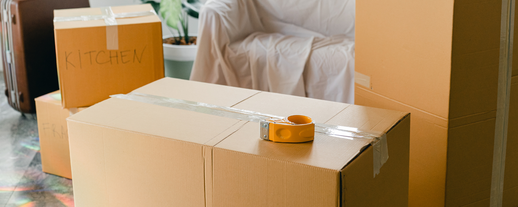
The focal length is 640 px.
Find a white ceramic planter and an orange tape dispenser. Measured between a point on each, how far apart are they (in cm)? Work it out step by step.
White ceramic planter: at (180, 50), depth ≈ 292.6 cm
Orange tape dispenser: at (288, 129), depth ≈ 130.9 cm
Offset in the image plane ≈ 51.3 cm
Depth offset = 292.6 - 130.9 = 161.7 cm
Total distance = sqrt(offset in the image plane^2 + depth offset^2) = sqrt(51.3^2 + 161.7^2) = 169.6 cm
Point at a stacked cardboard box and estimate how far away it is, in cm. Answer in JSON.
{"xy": [106, 53], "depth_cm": 204.0}
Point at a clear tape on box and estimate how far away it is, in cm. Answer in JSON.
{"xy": [257, 117], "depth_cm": 145.8}
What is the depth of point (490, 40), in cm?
151.6
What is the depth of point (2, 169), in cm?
225.4
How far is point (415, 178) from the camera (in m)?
1.666
